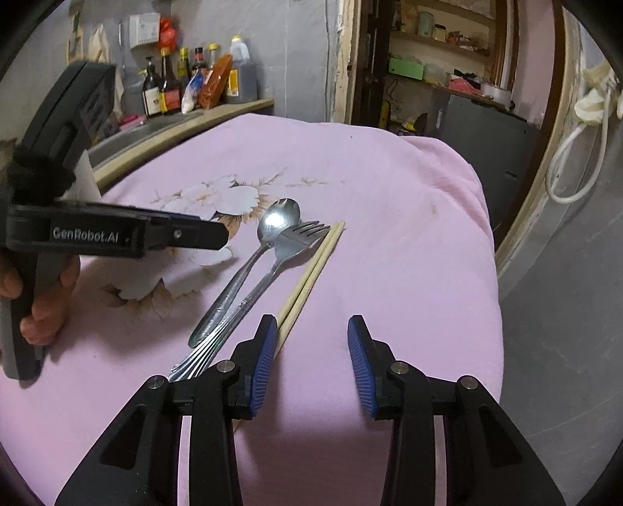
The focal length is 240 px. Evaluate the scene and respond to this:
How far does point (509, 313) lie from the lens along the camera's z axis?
679 mm

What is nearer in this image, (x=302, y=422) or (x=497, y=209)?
(x=302, y=422)

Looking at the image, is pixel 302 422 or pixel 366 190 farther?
pixel 366 190

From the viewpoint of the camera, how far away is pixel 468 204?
21.8 cm

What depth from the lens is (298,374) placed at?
0.11 meters

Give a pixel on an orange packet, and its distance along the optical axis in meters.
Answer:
(215, 80), 0.553 meters

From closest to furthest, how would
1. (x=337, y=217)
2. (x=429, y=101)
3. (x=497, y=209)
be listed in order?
1. (x=337, y=217)
2. (x=497, y=209)
3. (x=429, y=101)

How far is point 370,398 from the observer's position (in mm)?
66

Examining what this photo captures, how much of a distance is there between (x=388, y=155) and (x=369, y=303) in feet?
0.79

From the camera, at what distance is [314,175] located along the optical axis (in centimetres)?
25.7

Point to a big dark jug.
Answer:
(241,76)

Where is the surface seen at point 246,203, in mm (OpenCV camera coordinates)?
(-59, -54, 218)

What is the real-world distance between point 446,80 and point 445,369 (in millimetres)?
1939

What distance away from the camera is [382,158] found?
11.41 inches

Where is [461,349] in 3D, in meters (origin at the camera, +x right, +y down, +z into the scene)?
(0.092, 0.054, 0.116)

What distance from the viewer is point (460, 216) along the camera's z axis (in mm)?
208

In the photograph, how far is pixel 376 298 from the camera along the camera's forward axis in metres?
0.15

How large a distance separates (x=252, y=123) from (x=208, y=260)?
0.35 m

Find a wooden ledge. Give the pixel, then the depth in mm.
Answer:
[218,113], 542 mm

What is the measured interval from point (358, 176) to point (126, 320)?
0.26 meters
